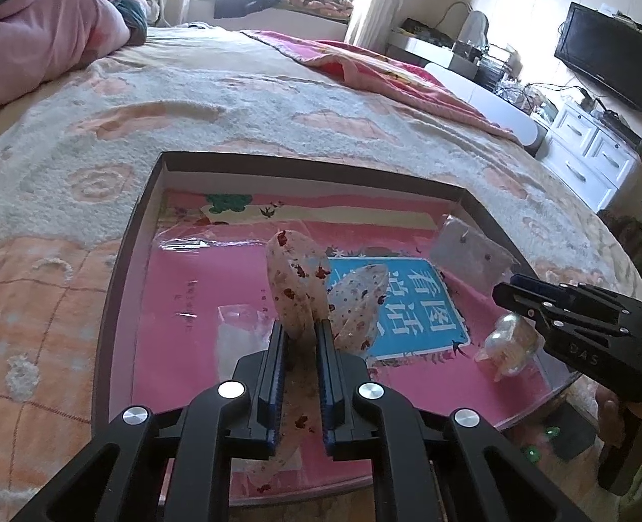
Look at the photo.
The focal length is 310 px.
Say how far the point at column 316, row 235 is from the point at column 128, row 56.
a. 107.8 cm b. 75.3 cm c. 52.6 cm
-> b
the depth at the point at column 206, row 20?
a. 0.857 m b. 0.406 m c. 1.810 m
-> c
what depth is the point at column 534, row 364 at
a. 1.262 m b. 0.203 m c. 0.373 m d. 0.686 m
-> b
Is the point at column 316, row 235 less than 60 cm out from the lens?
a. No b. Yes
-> b
